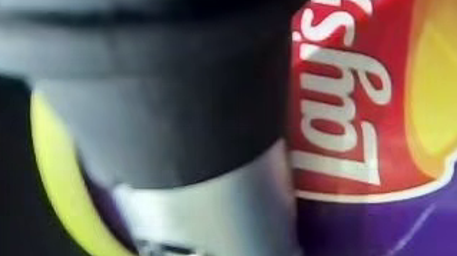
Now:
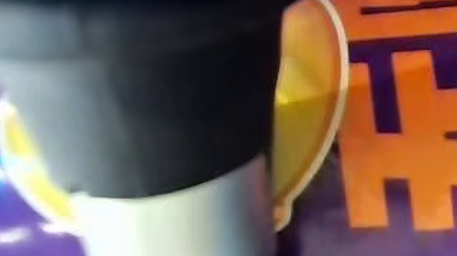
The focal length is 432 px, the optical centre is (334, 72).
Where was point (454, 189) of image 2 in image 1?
moved
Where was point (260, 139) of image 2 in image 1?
on the gripper
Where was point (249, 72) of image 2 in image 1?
on the gripper
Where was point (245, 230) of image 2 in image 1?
on the gripper
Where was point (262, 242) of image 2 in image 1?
on the gripper
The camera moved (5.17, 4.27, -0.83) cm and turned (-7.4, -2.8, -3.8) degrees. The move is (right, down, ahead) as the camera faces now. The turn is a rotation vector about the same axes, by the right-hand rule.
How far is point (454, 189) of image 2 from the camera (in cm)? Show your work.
Same point in image 1: it moved, so can't triangulate
Depth by eye ~ 7.8 cm
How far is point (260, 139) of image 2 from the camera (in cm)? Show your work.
Same point in image 1: it moves with the camera, so can't triangulate
Depth by eye ~ 6.0 cm
